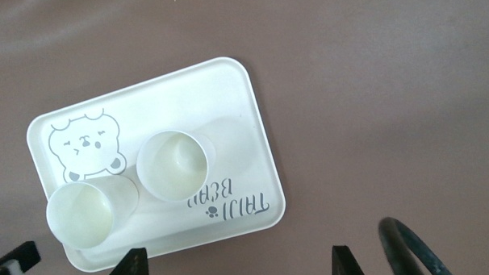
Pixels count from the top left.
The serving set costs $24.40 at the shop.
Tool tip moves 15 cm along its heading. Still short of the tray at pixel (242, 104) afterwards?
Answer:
yes
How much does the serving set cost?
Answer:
The serving set costs $24.40.
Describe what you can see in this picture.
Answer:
A white rectangular tray with a cartoon bear and lettering printed on it lies on a plain brown surface. Two white cups sit on the tray. Dark parts, including a curved black piece, show along the bottom edge of the view.
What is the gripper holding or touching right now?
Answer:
Nothing that can be seen
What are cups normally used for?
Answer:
Holding drinks
